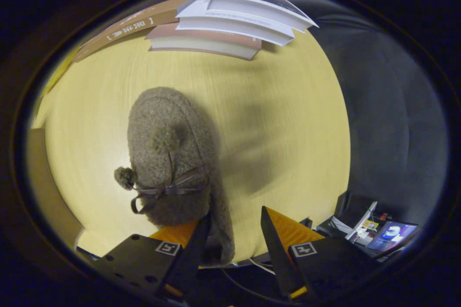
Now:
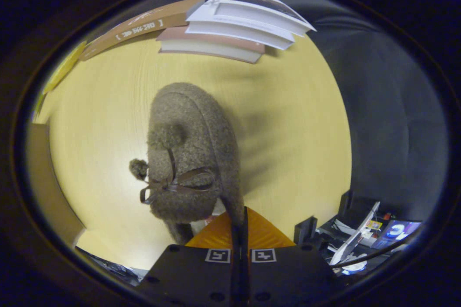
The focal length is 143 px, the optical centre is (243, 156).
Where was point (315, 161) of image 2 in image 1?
[312, 162]
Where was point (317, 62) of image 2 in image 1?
[318, 58]
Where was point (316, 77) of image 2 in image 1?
[316, 74]
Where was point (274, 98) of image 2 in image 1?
[271, 96]
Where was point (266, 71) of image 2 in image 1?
[263, 68]
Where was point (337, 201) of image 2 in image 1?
[333, 202]
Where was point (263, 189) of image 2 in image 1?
[257, 191]
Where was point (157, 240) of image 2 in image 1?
hidden
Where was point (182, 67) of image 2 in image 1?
[173, 65]
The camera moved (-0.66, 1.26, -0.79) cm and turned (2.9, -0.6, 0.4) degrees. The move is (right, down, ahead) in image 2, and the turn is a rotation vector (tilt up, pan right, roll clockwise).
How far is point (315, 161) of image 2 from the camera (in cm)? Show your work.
Same point in image 1: (312, 162)
Lens distortion: too large to triangulate
Depth ≈ 24.3 cm
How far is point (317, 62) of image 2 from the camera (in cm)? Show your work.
Same point in image 1: (318, 58)
Lens distortion: too large to triangulate
Depth ≈ 22.7 cm
